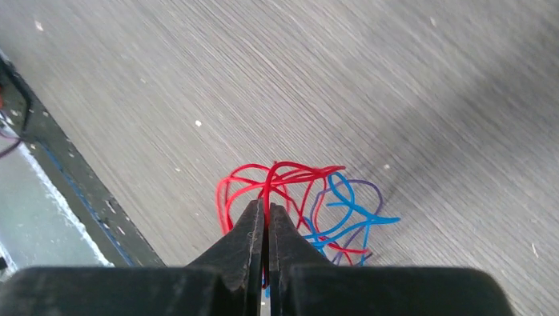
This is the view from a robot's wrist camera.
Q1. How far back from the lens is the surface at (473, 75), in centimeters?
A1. 19.5cm.

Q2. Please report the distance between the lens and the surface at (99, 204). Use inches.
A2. 18.2in.

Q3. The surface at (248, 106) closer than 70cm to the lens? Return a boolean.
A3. True

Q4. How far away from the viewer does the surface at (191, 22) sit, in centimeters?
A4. 29.4cm.

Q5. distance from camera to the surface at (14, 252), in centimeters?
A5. 70.9cm.

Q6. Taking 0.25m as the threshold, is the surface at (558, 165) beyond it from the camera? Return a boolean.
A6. False

